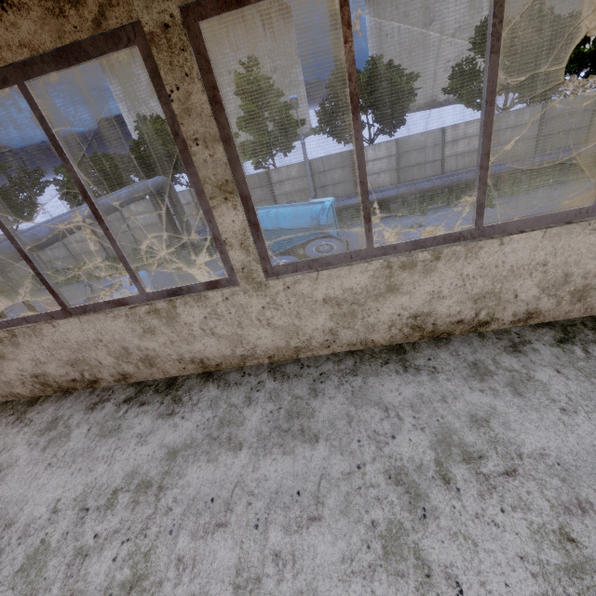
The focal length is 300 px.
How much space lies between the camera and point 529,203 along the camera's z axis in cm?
1538

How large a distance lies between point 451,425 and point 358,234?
52.7 feet

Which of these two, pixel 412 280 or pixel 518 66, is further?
pixel 518 66

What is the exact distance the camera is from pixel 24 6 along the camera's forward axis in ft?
4.77

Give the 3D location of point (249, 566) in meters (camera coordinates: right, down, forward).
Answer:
(-0.24, 1.31, 1.46)

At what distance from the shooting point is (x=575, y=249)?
2.02 m

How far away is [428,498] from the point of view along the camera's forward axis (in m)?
1.53

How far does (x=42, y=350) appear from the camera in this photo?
8.78 feet

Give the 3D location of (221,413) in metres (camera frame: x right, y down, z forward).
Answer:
(-0.59, 0.89, 2.30)

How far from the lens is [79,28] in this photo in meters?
1.49

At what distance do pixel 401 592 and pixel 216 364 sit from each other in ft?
6.45

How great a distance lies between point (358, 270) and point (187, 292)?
132cm

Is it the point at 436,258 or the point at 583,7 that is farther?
the point at 583,7

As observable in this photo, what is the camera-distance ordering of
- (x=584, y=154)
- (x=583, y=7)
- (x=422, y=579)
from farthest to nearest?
(x=583, y=7) → (x=584, y=154) → (x=422, y=579)

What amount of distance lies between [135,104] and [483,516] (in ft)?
324

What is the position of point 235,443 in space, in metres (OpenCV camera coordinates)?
(-0.43, 1.00, 2.05)

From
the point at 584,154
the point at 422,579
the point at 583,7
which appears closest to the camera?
the point at 422,579

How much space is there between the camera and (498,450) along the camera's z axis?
164 cm

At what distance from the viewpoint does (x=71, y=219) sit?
9758 mm

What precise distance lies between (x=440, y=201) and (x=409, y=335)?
18.4 meters

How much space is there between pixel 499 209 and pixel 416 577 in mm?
18458

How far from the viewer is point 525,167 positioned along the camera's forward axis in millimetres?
17141

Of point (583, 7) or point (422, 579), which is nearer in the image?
point (422, 579)
